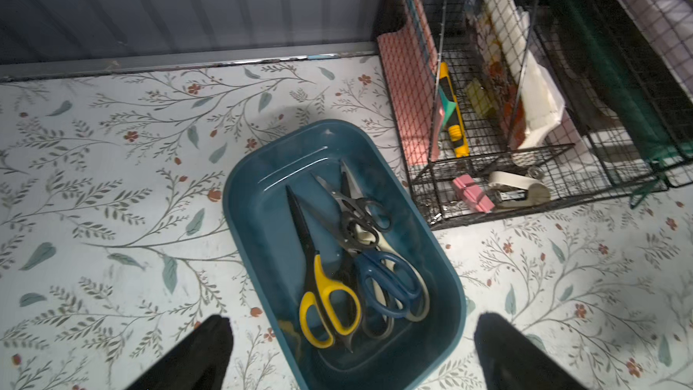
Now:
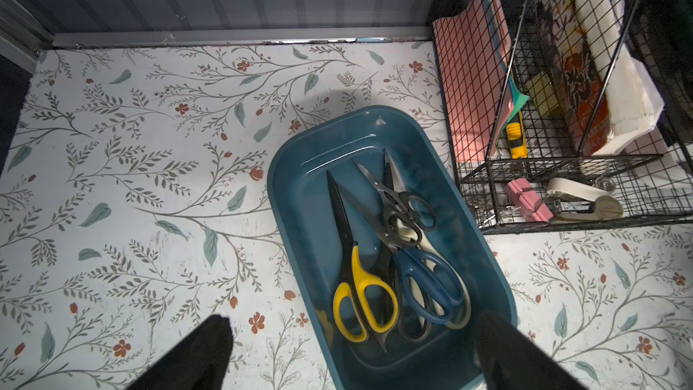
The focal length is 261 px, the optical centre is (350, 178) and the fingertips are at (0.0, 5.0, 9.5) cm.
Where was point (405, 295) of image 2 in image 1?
[367, 296]
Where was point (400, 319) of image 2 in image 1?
[364, 320]
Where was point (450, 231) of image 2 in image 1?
[405, 230]
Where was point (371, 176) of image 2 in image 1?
[329, 186]
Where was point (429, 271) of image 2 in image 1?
[387, 270]
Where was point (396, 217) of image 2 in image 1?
[355, 223]
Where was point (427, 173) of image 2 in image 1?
[380, 178]
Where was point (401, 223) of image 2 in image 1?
[360, 228]
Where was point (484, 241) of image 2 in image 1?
[433, 237]
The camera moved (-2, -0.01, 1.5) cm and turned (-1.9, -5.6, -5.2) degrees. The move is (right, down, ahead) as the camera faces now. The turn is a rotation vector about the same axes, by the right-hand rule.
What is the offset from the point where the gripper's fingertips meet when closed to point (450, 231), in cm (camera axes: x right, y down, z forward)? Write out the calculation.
Same point in image 1: (405, 230)
Lens distortion: small
Without the rotation = (405, 230) rotated by (1.9, 5.6, 5.2) degrees = (427, 228)
Shift in x = 427 - 450 = -23 px
Pixels from centre = 427 - 350 = 77 px
Depth = (focal length · move right - pixels from centre · move ahead) / shift = (261 · (-2) - 77 · 1.5) / (-23) = (-522 - 115.5) / (-23) = -637.5 / (-23) = 27.7 cm
Right of the camera ≈ 10.6 cm
Down from the camera ≈ 5.2 cm
Offset = (right, down, depth) - fingertips = (10.6, 5.2, 27.7) - (0.0, 5.0, 9.5) = (10.6, 0.2, 18.2) cm
If I closed now, would that point be between the fingertips? no
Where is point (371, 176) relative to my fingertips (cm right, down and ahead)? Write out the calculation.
Same point in image 1: (329, 186)
Lens distortion: small
Without the rotation = (329, 186) rotated by (1.9, 5.6, 5.2) degrees = (354, 177)
Shift in x = 354 - 371 = -17 px
Pixels from centre = 354 - 350 = 4 px
Depth = (focal length · move right - pixels from centre · move ahead) / shift = (261 · (-2) - 4 · 1.5) / (-17) = (-522 - 6) / (-17) = -528 / (-17) = 31.1 cm
Right of the camera = (x - centre x) · depth / focal length = (371 - 350) · 31.1 / 261 = 2.5 cm
Down from the camera = (y - centre y) · depth / focal length = (176 - 178) · 31.1 / 261 = -0.2 cm
Offset = (right, down, depth) - fingertips = (2.5, -0.2, 31.1) - (0.0, 5.0, 9.5) = (2.5, -5.2, 21.6) cm
If I closed now, would that point be between the fingertips? no
